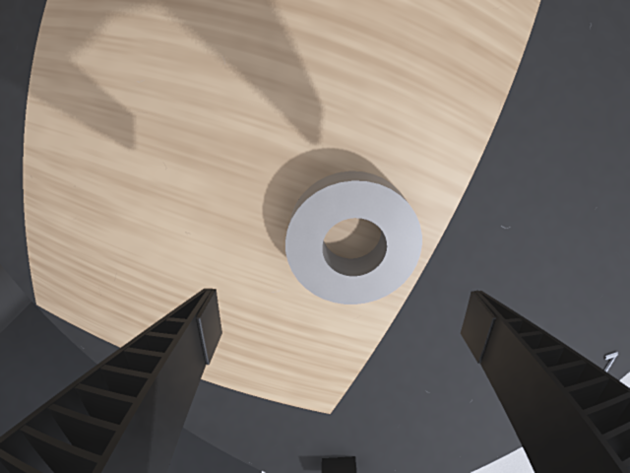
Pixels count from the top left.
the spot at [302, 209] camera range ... 15.1 centimetres
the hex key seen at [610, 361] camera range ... 22.8 centimetres
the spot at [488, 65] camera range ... 13.5 centimetres
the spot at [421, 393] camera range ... 23.6 centimetres
